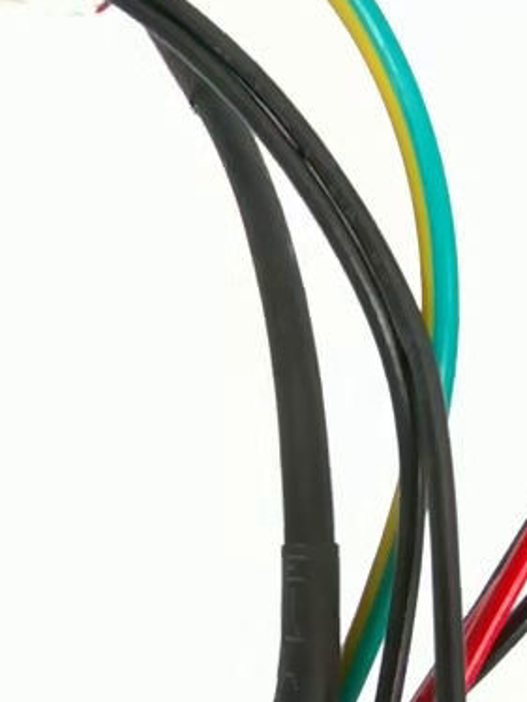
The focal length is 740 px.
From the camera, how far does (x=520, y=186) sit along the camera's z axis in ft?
0.711

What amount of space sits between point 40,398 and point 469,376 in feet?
0.525

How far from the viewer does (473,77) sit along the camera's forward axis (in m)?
0.211

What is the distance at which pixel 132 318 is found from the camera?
263 mm

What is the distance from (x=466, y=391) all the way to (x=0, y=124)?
0.177 meters

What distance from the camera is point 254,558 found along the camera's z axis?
285 mm

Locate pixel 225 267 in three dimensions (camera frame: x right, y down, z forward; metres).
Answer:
(-0.012, -0.027, 0.248)

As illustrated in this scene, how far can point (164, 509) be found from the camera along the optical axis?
287 millimetres

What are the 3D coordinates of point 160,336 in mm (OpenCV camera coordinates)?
(-37, -5, 263)

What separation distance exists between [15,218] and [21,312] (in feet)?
0.112

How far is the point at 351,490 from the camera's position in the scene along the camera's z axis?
0.839ft

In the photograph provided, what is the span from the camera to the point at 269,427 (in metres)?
0.263

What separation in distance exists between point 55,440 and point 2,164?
104 millimetres

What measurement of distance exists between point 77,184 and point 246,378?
86mm

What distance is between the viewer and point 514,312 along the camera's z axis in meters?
0.228

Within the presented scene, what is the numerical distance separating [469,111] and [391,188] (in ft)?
0.097

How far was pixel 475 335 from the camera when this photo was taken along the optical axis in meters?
0.234

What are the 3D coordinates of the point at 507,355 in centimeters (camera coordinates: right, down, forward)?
(7.6, 0.2, 23.3)
